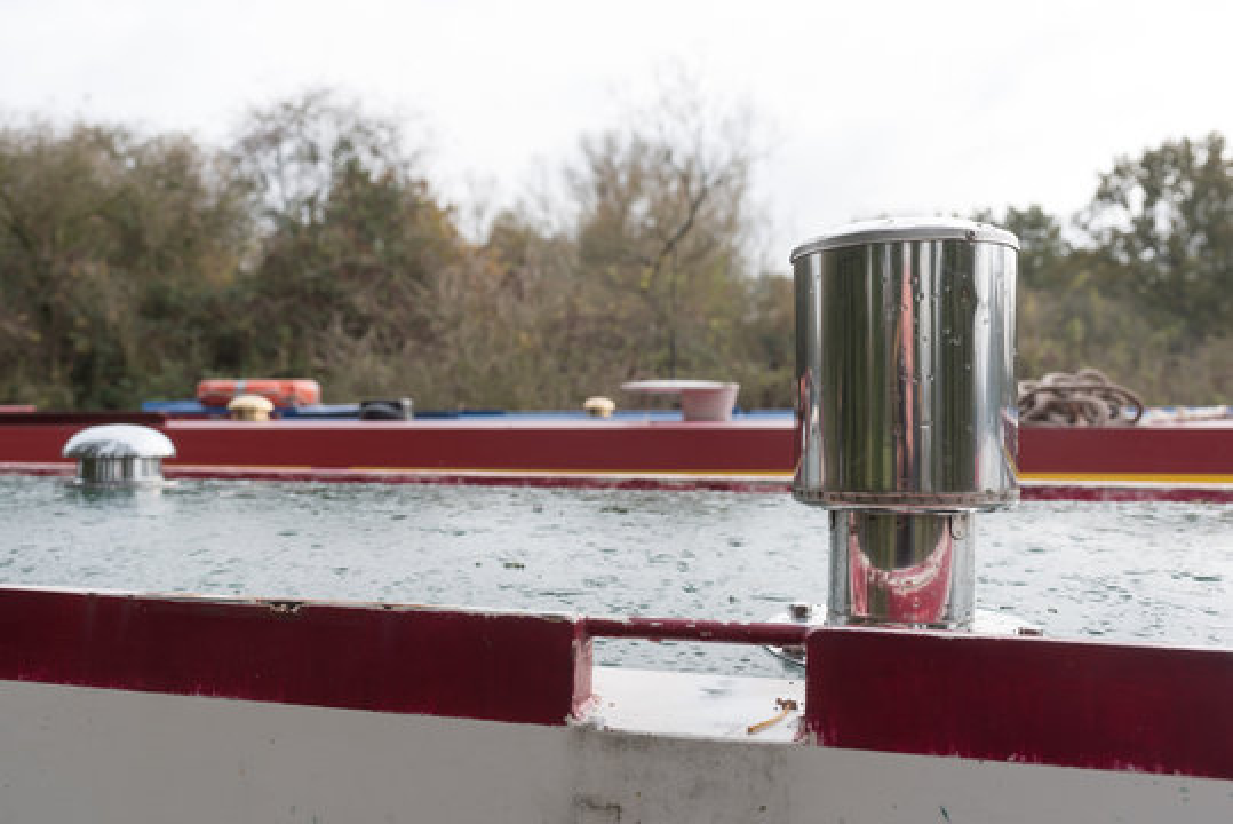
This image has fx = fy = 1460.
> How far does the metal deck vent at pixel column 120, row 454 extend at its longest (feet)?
It's 0.7ft long.
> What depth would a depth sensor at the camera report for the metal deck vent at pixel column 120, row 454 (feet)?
Its depth is about 9.3ft.
